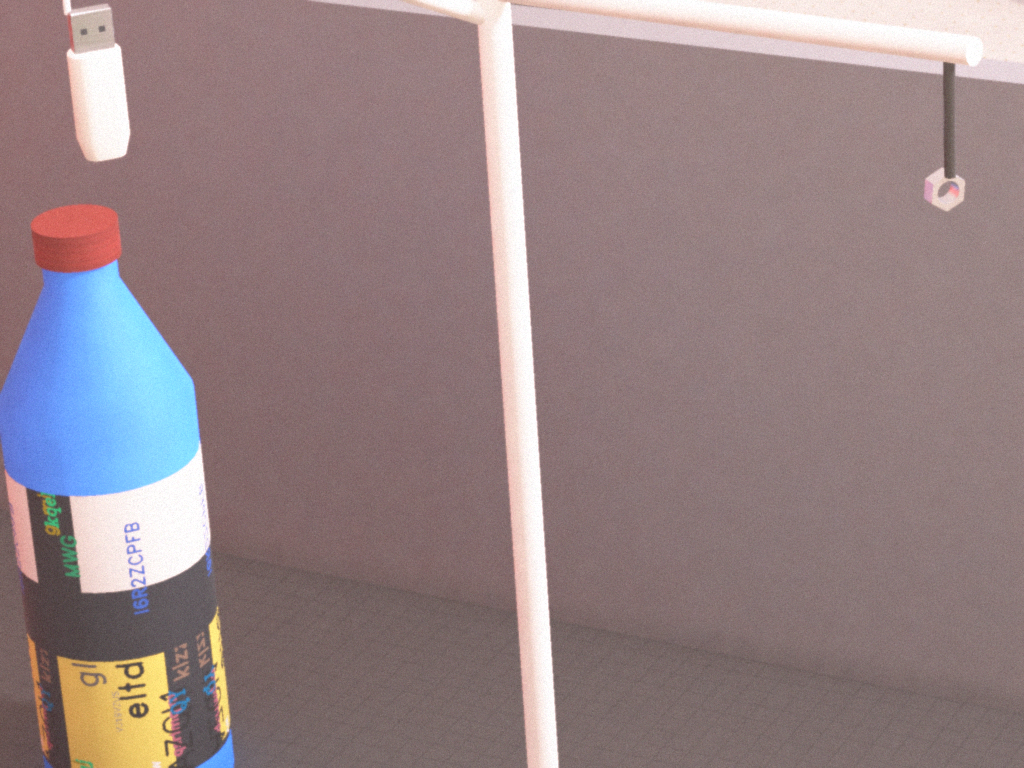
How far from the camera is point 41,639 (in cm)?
127.3

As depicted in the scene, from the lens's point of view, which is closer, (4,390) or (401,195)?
(4,390)

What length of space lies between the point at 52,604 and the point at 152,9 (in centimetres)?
26.9

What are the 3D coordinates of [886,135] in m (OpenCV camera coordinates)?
(0.134, -0.089, 1.273)

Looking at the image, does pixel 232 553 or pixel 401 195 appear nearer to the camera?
pixel 401 195

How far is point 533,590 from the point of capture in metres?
1.130

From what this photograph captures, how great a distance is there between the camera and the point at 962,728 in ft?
4.313

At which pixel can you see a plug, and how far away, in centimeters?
(97, 84), 101.2 centimeters

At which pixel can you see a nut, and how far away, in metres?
(951, 197), 0.970 metres

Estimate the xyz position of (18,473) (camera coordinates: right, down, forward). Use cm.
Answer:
(-17.2, 3.1, 124.6)

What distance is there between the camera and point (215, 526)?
4.919 ft

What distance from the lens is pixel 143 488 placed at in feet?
4.067

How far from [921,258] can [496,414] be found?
203 millimetres

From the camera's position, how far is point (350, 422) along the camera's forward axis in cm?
144.2

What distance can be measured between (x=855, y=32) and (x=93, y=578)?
40.6cm

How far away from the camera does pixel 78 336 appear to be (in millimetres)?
1227

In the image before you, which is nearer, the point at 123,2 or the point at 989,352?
the point at 989,352

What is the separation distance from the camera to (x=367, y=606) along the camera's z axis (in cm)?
142.8

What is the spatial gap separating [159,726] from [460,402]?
0.206 metres
